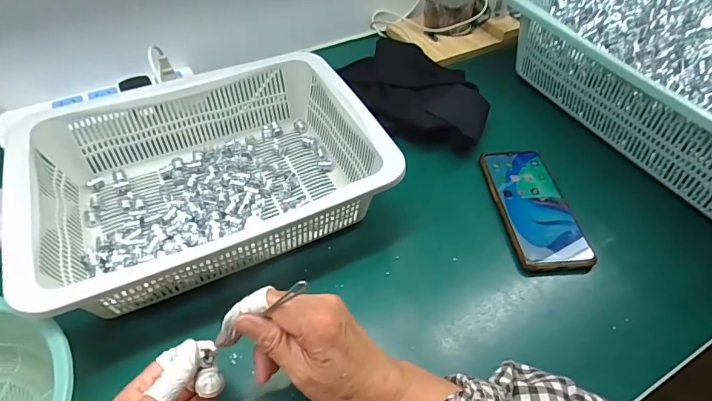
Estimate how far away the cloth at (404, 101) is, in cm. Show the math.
Edges: (339, 69), (476, 144)
True span across the line of sight ~ 20.6 cm
Apparent span = sqrt((476 - 339)**2 + (144 - 69)**2) = 156 px
Focal length ~ 430 px
Distance = focal length * true span / apparent span = 430 * 20.6 / 156 = 56.8 cm
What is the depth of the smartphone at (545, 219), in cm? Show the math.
Edges: (513, 151), (562, 269)
True span across the line of sight ~ 14.1 cm
Apparent span = sqrt((562 - 513)**2 + (269 - 151)**2) = 128 px
Distance = focal length * true span / apparent span = 430 * 14.1 / 128 = 47.4 cm
